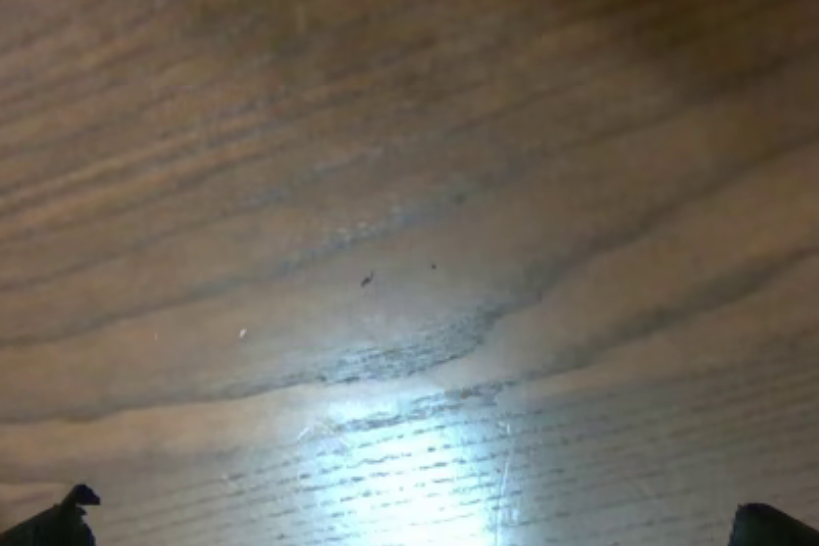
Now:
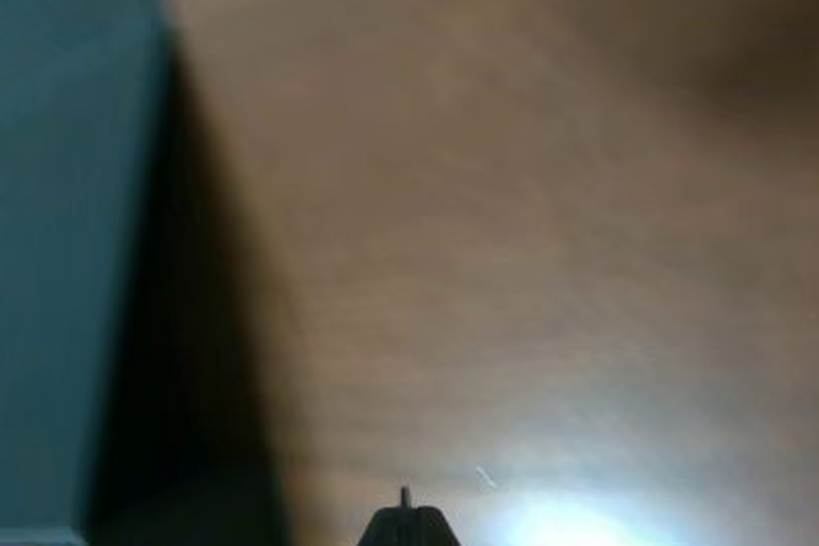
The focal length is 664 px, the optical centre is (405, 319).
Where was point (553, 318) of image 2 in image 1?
[106, 126]
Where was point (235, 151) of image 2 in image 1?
out of view
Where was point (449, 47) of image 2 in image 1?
out of view
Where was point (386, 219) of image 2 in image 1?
out of view
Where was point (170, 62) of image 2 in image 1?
out of view
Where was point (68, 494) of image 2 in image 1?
out of view
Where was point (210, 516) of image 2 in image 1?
out of view
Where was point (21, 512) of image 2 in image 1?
out of view
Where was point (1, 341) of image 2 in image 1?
out of view
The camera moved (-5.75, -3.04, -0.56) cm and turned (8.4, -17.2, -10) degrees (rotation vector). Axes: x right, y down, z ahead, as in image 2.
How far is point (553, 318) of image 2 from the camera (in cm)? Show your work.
Same point in image 1: (106, 126)
Lens distortion: small
Without the rotation = (106, 126) rotated by (-8.4, 17.2, 10) degrees = (353, 211)
Parallax in x = 353 - 553 = -200 px
Pixels from centre = 353 - 405 = -52 px
Depth = (focal length * move right - pixels from centre * move ahead) / parallax = (664 * (-5.75) - (-52) * (-0.56)) / (-200) = (-3818 - 29.12) / (-200) = -3847.12 / (-200) = 19.2 cm
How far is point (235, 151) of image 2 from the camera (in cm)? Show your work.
Same point in image 1: out of view, so can't triangulate
Depth by eye: about 23.7 cm
